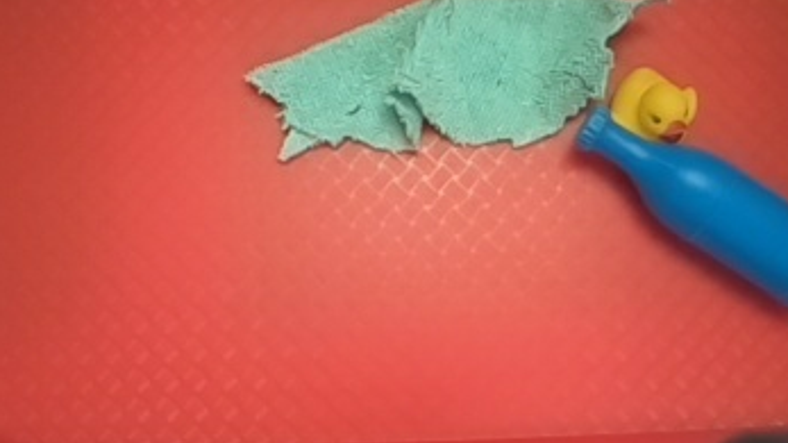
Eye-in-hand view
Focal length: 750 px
Operator: Suppose the planner flips the frame vertically. Which side, left or right, holds the duck?
Robot: right
Operator: If this photo were rotated 180 degrees, would the duck end up right of centre?
Robot: no
